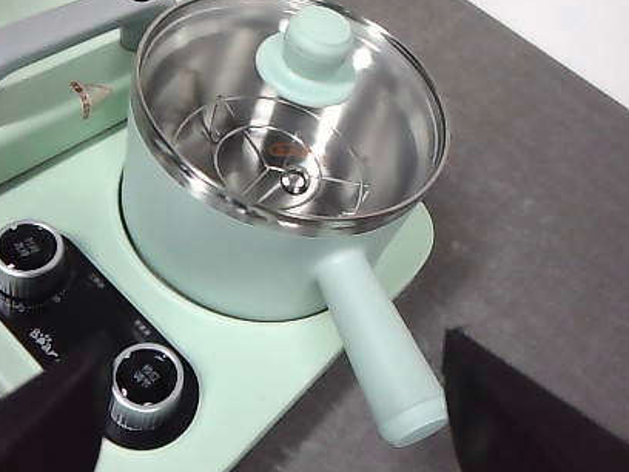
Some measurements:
<question>Please tell me the depth of point 611,256 as seen from the camera. Give it in centimetres. Tell me briefly.</question>
<answer>54.7 cm or so.</answer>
<question>What's the distance to point 449,224 from the camera position? Give it in centimetres. Tell me briefly.</question>
<answer>Maybe 52.0 cm.</answer>
<question>Measure point 531,426 to point 611,256, straight line. Give it in centimetres. Tell me briefly.</question>
<answer>I get 49.8 cm.</answer>
<question>What's the range from the camera to point 216,207? Give it in centimetres. Tell me briefly.</question>
<answer>Close to 29.4 cm.</answer>
